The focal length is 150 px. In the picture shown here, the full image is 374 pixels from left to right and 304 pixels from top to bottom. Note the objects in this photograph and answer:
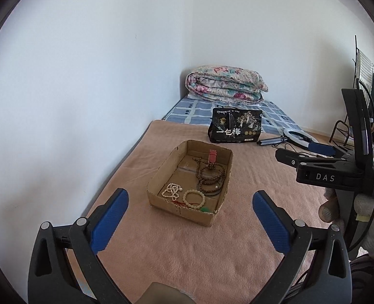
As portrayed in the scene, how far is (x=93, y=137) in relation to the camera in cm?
34.9

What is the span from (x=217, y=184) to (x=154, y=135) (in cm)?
36.8

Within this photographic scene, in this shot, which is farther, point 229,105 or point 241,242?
point 229,105

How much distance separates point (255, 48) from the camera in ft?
4.221

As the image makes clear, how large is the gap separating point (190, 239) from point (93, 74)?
1.519ft

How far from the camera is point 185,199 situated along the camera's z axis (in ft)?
1.228

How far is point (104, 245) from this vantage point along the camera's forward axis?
6.9 centimetres

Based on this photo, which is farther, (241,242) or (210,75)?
(210,75)

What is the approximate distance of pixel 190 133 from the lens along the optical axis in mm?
687

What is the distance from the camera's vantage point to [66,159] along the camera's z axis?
10.25 inches

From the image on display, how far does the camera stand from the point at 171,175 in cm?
45.0

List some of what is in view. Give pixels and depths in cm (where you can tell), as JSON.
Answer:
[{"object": "long brown bead string", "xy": [210, 177]}, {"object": "red watch", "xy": [212, 157], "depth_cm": 44.5}, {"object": "open cardboard box", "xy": [186, 208], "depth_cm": 28.6}, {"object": "white pearl strand", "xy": [171, 190]}, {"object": "cream bead bracelet", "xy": [194, 199]}, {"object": "green pendant", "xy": [205, 209]}]

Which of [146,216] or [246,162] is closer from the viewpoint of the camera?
[146,216]

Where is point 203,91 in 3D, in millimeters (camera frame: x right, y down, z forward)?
(141, -524, 1217)

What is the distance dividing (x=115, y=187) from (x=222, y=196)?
29.8cm

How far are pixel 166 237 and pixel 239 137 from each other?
1.656 ft

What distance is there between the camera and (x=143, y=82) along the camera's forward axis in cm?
58.0

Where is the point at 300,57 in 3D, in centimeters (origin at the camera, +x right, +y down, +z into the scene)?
(142.5, -117.4, 115.9)
